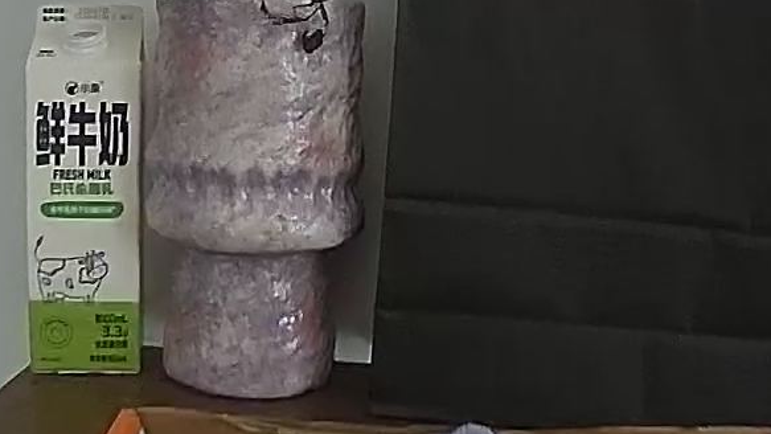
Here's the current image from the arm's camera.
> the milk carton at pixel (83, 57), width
approx. 2.7 inches
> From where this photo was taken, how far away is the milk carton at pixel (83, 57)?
approx. 23.1 inches
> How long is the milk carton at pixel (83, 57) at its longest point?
approx. 9.2 inches
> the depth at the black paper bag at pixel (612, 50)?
approx. 21.0 inches
